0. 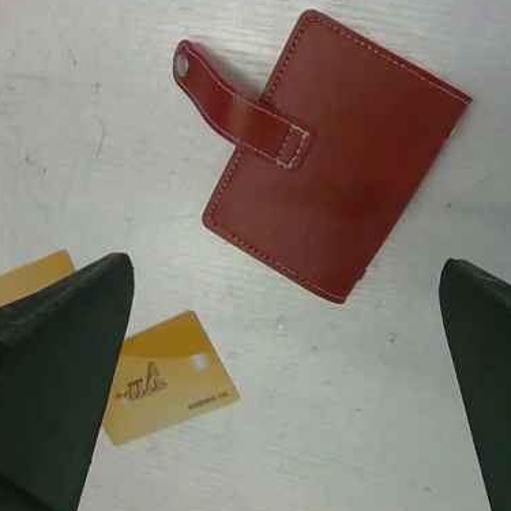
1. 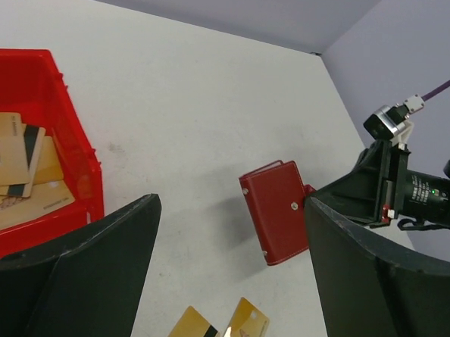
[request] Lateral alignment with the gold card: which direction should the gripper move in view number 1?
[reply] left
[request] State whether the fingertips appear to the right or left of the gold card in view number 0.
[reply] right
